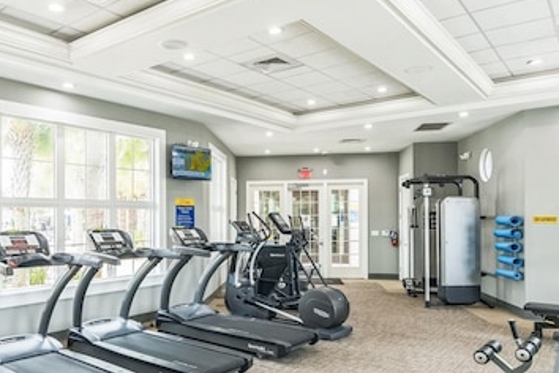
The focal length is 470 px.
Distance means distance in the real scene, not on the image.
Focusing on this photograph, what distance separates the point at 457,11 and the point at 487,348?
2.80 m

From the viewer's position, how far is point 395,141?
32.1 ft

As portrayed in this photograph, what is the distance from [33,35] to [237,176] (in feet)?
24.4

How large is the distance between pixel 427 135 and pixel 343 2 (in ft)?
19.0

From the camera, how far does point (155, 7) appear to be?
12.9ft

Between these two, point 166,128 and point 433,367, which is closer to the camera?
point 433,367

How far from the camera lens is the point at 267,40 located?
4862 mm

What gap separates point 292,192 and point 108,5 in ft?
25.9

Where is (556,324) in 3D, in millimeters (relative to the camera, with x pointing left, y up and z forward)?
(-2789, -1432, 5267)

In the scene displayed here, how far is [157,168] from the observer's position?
259 inches

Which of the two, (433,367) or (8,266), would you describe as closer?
(8,266)

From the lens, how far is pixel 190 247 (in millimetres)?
5384

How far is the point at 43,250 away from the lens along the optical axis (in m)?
3.96

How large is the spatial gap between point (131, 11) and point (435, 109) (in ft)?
15.3

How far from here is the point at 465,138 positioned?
31.3 feet

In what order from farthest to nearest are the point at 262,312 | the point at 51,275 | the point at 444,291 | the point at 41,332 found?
1. the point at 444,291
2. the point at 262,312
3. the point at 51,275
4. the point at 41,332

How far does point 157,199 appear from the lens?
21.5ft

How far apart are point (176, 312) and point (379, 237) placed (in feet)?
21.8

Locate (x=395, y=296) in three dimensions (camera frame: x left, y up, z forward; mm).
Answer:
(-2050, -2011, 8932)

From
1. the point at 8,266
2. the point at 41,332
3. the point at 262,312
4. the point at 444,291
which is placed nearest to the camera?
the point at 8,266

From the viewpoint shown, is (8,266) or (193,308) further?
(193,308)

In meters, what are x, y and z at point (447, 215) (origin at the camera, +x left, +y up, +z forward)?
(-2.68, -0.50, 8.23)

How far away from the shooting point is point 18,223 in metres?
4.86
